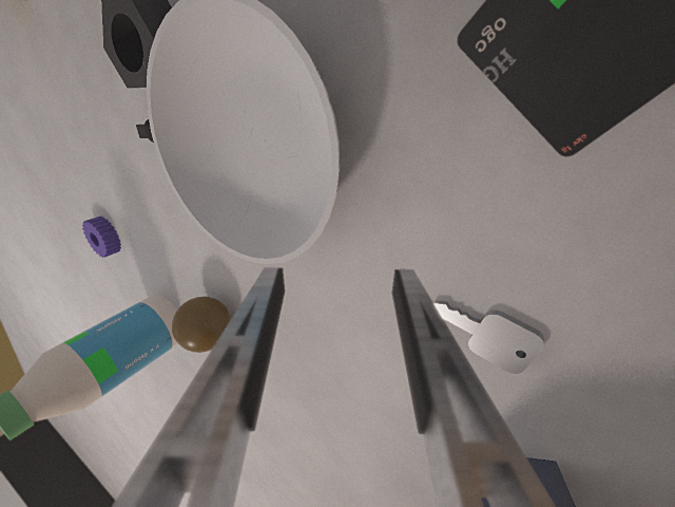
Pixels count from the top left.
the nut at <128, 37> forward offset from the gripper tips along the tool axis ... 132 mm
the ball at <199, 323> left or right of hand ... left
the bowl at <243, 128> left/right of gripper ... left
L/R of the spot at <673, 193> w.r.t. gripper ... right
